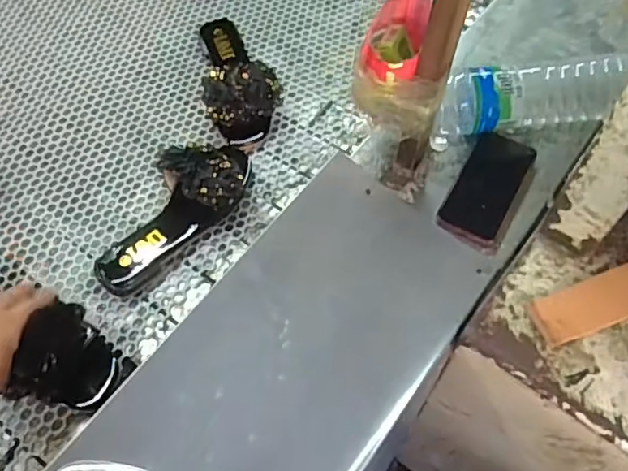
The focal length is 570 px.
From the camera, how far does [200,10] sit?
933mm

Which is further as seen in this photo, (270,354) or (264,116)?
(264,116)

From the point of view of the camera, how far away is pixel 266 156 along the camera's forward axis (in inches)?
30.86

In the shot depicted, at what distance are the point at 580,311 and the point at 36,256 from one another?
2.148 feet

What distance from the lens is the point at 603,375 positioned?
59.4cm

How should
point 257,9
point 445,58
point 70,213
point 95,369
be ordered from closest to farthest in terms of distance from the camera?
point 445,58 < point 95,369 < point 70,213 < point 257,9

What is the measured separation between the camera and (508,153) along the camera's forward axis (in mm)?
755

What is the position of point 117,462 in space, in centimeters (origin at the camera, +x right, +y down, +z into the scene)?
(-18.8, 21.6, 54.0)

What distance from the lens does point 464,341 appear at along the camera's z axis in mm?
625

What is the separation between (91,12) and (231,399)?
710 millimetres

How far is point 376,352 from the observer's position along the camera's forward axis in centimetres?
62.0

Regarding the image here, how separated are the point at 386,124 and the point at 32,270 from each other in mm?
470

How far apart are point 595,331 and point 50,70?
0.844 metres

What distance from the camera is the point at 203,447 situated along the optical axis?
56.1 cm

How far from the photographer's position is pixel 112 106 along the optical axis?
2.752ft

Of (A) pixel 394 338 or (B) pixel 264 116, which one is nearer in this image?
(A) pixel 394 338

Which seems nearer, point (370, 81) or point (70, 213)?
point (370, 81)

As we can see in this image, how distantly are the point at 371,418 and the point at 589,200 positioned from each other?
1.051 feet

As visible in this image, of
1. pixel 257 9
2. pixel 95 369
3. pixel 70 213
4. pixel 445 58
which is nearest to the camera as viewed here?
pixel 445 58

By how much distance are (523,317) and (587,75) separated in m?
0.328

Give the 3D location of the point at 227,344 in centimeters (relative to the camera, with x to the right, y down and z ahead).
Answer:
(-9.2, 11.6, 60.3)

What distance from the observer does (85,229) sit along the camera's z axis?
0.732 m

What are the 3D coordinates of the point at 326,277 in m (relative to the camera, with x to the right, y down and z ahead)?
(0.015, 0.049, 0.658)
